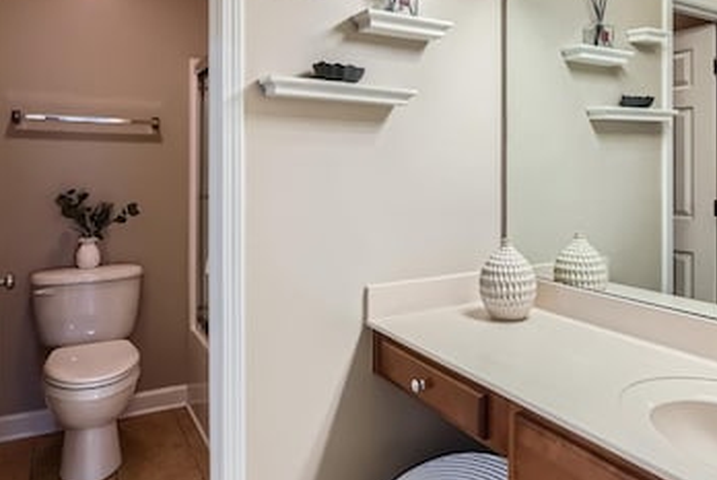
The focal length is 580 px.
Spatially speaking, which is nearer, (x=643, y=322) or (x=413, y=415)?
(x=643, y=322)

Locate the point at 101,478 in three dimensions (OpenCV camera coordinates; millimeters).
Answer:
(-1039, 959, 2572)

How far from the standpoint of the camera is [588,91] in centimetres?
180

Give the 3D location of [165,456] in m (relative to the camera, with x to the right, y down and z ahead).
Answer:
(-0.85, 0.94, 2.77)

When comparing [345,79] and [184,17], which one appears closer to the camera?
[345,79]

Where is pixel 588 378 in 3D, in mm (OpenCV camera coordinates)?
(517, 303, 1318)

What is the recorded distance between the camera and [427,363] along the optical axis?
1578 mm

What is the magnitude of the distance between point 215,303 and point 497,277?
819mm

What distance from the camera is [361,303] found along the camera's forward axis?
183 centimetres

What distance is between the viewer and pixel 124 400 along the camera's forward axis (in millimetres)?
2505

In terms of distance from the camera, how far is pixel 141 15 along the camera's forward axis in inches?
117

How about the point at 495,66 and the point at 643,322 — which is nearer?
the point at 643,322

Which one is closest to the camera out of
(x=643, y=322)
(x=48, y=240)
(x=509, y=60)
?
(x=643, y=322)

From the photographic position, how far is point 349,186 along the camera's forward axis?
1766mm

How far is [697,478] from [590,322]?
0.89m

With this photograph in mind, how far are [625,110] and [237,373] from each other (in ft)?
4.47

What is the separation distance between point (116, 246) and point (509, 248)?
82.9 inches

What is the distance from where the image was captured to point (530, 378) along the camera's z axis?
132 centimetres

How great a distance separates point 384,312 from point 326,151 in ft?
1.75

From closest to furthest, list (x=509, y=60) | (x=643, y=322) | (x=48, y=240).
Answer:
(x=643, y=322)
(x=509, y=60)
(x=48, y=240)

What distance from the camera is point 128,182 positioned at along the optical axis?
303cm

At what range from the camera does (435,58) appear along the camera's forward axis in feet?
6.13

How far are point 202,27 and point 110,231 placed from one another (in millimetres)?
1175
